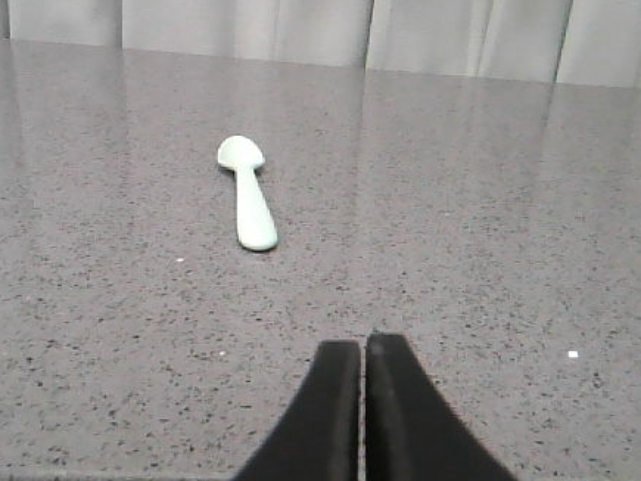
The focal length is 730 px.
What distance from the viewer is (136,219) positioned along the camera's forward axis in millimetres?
435

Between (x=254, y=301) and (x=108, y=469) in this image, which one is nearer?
(x=108, y=469)

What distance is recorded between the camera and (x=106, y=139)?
55.5 cm

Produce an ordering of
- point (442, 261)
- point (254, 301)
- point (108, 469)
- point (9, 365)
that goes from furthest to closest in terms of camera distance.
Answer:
1. point (442, 261)
2. point (254, 301)
3. point (9, 365)
4. point (108, 469)

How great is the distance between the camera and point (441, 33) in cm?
83.5

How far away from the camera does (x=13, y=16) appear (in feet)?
2.648

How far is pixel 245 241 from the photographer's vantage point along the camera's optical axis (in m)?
0.409

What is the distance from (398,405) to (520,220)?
403 millimetres

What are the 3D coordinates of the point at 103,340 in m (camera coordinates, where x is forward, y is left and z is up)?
(0.326, 0.093, -0.043)

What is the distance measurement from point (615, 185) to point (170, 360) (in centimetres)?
38.2

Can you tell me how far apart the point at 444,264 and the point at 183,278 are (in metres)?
0.144

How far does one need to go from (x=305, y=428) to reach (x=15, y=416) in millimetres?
225

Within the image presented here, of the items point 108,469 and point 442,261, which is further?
point 442,261

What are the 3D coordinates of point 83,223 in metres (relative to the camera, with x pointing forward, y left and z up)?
(0.426, 0.135, 0.010)

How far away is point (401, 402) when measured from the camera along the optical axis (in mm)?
95

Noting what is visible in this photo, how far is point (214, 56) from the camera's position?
823mm

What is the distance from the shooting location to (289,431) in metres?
0.089

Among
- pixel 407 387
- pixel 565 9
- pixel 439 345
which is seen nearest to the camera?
pixel 407 387

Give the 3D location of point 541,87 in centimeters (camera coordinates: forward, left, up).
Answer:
(82.0, -25.2, 17.4)

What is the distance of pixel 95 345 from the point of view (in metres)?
0.323

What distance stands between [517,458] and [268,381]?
0.103 metres

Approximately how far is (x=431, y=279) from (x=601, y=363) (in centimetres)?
9.8

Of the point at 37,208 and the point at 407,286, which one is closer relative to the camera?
the point at 407,286
